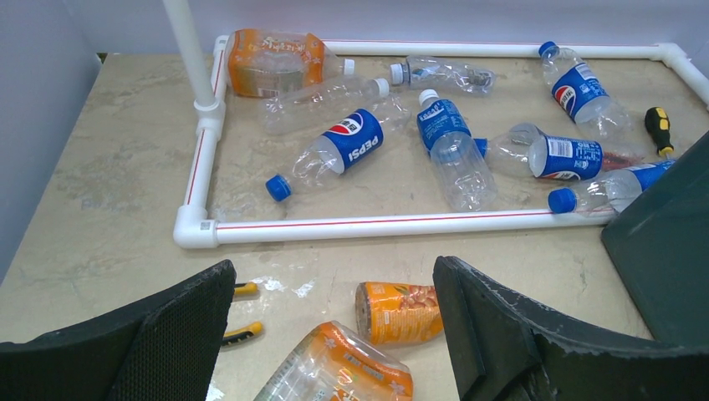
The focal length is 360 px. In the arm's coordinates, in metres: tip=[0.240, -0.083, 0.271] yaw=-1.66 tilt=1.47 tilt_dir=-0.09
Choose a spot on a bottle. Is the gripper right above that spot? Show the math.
Bottle: pixel (466, 180)
Spot straight below the gripper: (335, 367)
Gap right in the image ≈ 0.161 m
Gap up in the image ≈ 0.233 m
Image right, in the arm's axes = (cos(yaw), sin(yaw)) = (cos(-1.66), sin(-1.66)) = (-0.089, -0.996)
Image up, in the arm's axes = (-sin(yaw), cos(yaw)) = (0.996, -0.089)
Move = gap right * image right + gap up * image up = 0.161 * (-0.089, -0.996) + 0.233 * (0.996, -0.089) = (0.218, -0.181) m
New position = tip + move = (0.240, -0.083) + (0.218, -0.181) = (0.458, -0.264) m
Length of the move = sqrt(0.218^2 + (-0.181)^2) = 0.283 m
Lined up (within 0.02 m)? 0.283 >= 0.02, so no
